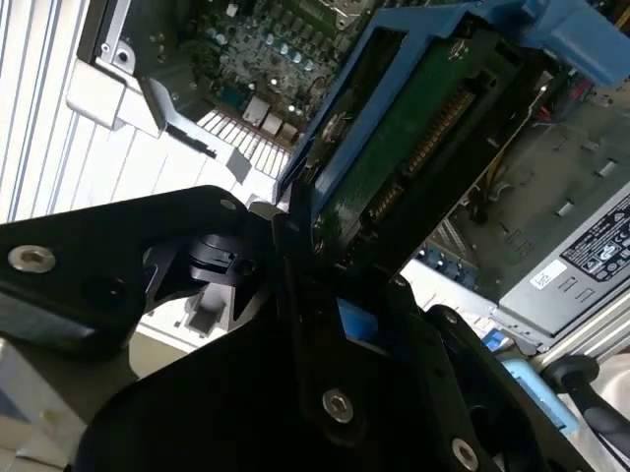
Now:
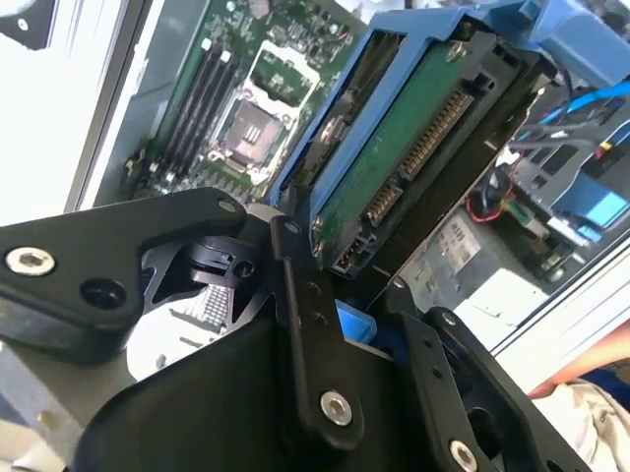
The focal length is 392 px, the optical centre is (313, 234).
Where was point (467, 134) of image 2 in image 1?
moved
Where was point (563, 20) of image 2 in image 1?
moved
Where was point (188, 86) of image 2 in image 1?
out of view
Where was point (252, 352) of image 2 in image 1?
on the gripper
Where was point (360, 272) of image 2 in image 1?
moved
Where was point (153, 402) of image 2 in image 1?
on the gripper
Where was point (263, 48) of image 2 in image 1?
out of view
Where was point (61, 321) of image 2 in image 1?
on the gripper
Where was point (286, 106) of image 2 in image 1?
out of view
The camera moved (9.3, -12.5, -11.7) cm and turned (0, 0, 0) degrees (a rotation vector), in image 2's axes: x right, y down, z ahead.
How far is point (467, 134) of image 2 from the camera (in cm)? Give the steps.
In image 1: it moved, so can't triangulate
Depth by eye ~ 9.8 cm
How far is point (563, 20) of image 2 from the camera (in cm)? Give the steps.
In image 1: it moved, so can't triangulate
Depth by eye ~ 7.7 cm
